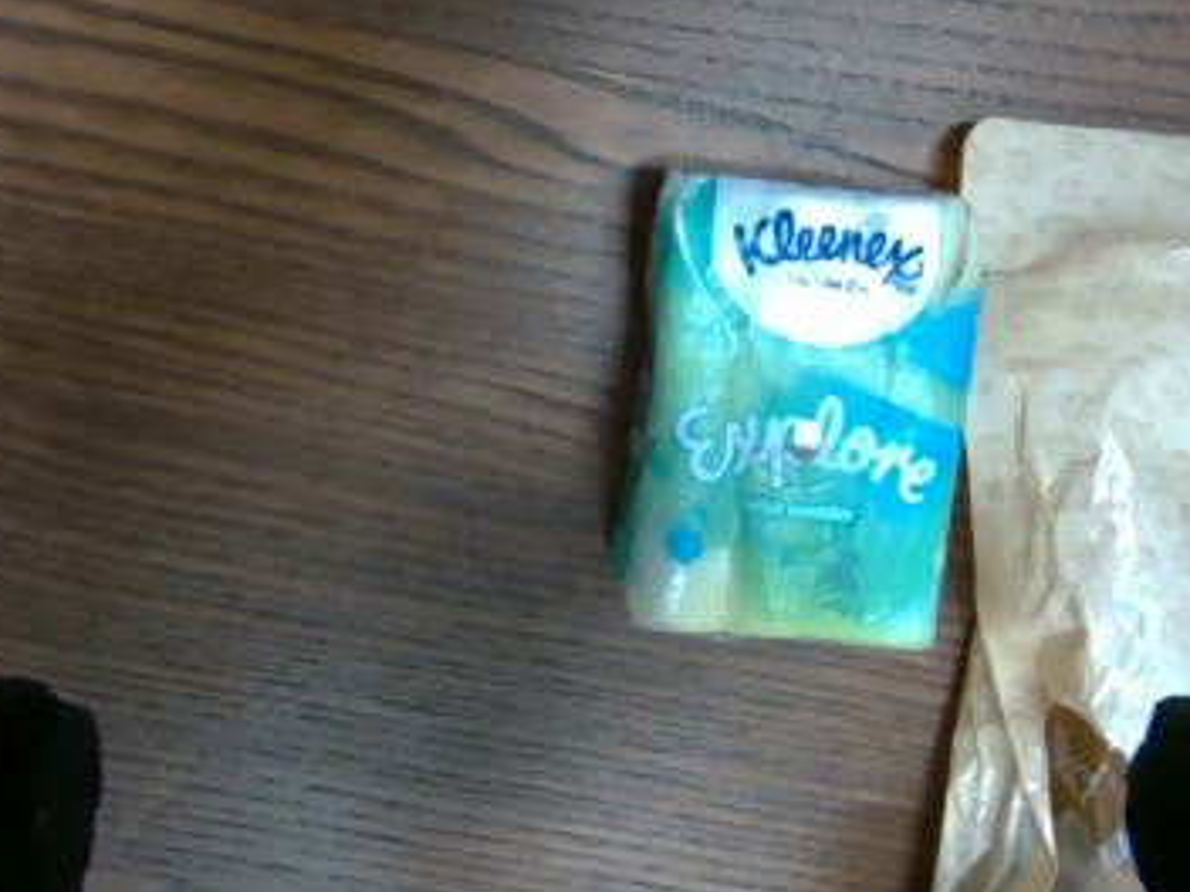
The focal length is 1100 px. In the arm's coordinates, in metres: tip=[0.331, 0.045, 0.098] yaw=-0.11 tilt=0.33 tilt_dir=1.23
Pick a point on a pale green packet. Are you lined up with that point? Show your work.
Pale green packet: pixel (813, 282)
Where the gripper would land: (553, 466)
Error right in the image ≈ 0.039 m
Error up in the image ≈ 0.036 m
Image right, in the arm's axes = (cos(yaw), sin(yaw)) = (cos(-0.11), sin(-0.11)) = (0.994, -0.110)
Image up, in the arm's axes = (-sin(yaw), cos(yaw)) = (0.110, 0.994)
Move = error right × image right + error up × image up = 0.039 × (0.994, -0.110) + 0.036 × (0.110, 0.994) = (0.043, 0.031) m
Target = tip + move = (0.331, 0.045) + (0.043, 0.031) = (0.374, 0.076) m
Length of the move = √(0.043² + 0.031²) = 0.053 m
Lined up (within 0.02 m)? 0.053 ≥ 0.02, so no
